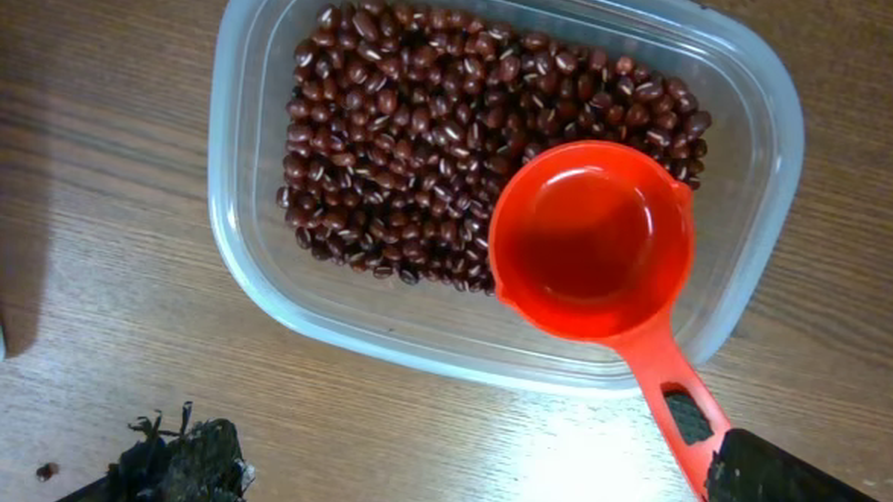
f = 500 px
<question>If the end effector should aim straight at the empty red scoop at 592,239, what in-plane move is needed?</question>
<answer>Right by 3.4 centimetres, then up by 1.5 centimetres.</answer>
<question>How far ahead, along the approach direction, is the empty red scoop at 592,239 from the gripper fingers?</question>
<answer>7.5 centimetres.</answer>
